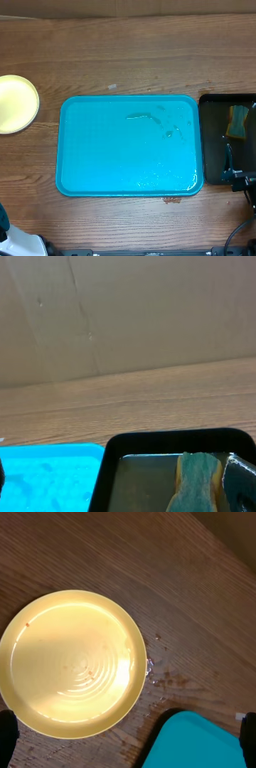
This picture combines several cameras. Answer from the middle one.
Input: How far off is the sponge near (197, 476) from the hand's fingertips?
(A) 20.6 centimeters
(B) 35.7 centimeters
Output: (A) 20.6 centimeters
